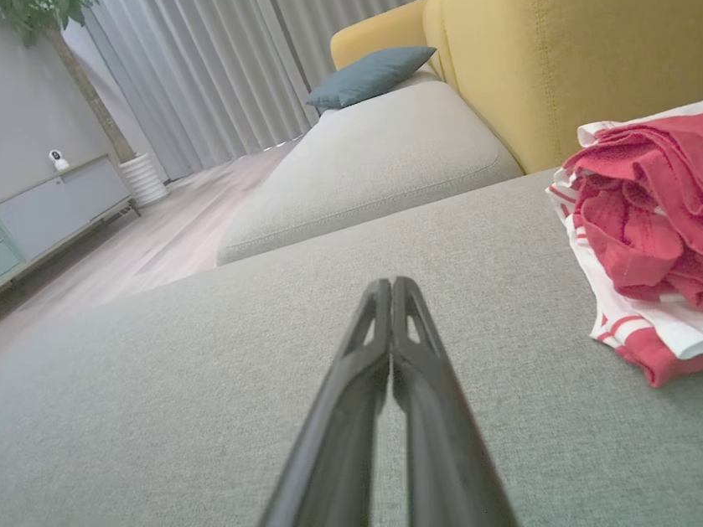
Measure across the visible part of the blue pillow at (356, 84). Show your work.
True span ≈ 53.4 cm
Endpoints: (316, 107), (425, 46)
Apparent span = sqrt((425 - 316)^2 + (107 - 46)^2) = 125 px
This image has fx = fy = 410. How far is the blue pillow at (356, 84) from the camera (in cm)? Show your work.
Distance from the camera = focal length * true span / apparent span = 410 * 53.4 / 125 = 175.2 cm
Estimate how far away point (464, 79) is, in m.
1.203
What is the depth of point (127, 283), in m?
1.779
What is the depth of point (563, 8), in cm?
47.9
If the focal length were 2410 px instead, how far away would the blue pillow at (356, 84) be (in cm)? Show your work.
Distance from the camera = focal length * true span / apparent span = 2410 * 53.4 / 125 = 1029.6 cm
